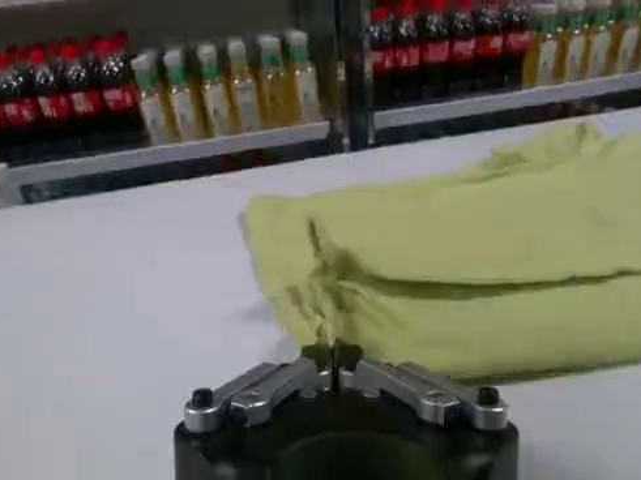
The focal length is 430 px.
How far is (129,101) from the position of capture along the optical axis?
0.948 m

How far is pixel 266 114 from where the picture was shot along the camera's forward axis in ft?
3.368

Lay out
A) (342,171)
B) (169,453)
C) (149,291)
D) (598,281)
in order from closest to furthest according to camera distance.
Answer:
1. (169,453)
2. (598,281)
3. (149,291)
4. (342,171)

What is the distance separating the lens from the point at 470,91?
3.642 ft

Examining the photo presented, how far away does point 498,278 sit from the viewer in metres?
0.289

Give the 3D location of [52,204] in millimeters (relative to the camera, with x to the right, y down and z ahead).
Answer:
(-323, -43, 506)

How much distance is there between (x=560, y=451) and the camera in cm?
17.9

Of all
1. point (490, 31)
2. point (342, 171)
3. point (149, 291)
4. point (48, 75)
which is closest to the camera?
point (149, 291)

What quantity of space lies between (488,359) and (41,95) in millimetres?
1036

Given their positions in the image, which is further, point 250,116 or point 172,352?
point 250,116

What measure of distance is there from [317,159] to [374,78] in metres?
0.581

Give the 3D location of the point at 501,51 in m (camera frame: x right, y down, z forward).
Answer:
(0.446, -0.465, 1.077)

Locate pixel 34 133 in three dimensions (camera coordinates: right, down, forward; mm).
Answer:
(-638, -237, 934)

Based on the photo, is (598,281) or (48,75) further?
(48,75)

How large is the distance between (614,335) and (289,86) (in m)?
0.910

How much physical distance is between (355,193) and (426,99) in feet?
2.482

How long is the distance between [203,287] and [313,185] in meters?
0.205

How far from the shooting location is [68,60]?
2.973ft

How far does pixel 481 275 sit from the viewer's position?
29.6 cm

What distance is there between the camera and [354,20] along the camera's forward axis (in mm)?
878

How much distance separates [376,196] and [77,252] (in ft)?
0.937

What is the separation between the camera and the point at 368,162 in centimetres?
53.4

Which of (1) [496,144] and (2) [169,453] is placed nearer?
(2) [169,453]
